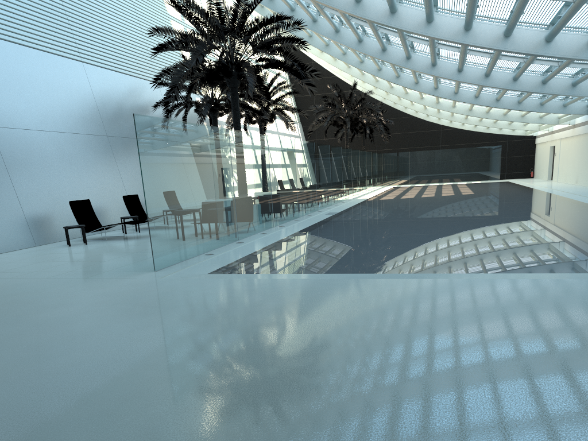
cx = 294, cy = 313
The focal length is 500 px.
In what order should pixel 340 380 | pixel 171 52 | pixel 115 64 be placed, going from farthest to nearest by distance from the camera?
pixel 171 52, pixel 115 64, pixel 340 380

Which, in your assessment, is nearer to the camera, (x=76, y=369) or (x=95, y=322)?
(x=76, y=369)

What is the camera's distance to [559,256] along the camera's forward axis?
835 cm

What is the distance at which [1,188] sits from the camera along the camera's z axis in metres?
13.2

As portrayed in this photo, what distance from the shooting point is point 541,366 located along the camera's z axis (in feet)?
12.8

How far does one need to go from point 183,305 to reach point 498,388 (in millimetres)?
4105

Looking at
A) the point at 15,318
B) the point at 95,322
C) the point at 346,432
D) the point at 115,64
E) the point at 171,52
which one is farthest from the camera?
the point at 171,52

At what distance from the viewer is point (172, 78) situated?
44.7 feet

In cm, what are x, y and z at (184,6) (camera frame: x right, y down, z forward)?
(-285, -797, 1299)

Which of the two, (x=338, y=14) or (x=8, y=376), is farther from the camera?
(x=338, y=14)

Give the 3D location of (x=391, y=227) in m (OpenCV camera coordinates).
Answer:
(2.66, -2.35, 13.69)

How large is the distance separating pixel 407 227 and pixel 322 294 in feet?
25.3

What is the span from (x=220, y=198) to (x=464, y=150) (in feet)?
111

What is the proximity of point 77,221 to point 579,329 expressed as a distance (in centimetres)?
1349

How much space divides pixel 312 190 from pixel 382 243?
9279 mm

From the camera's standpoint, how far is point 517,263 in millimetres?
8009

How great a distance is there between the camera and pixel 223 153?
11.6 metres

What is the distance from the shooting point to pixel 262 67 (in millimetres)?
14531

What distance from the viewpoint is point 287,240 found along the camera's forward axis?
40.4ft

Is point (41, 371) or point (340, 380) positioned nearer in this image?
point (340, 380)

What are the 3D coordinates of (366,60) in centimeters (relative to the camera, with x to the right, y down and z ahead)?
(349, -1228, 2423)

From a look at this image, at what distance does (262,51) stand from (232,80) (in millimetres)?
1913

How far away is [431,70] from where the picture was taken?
59.8 feet
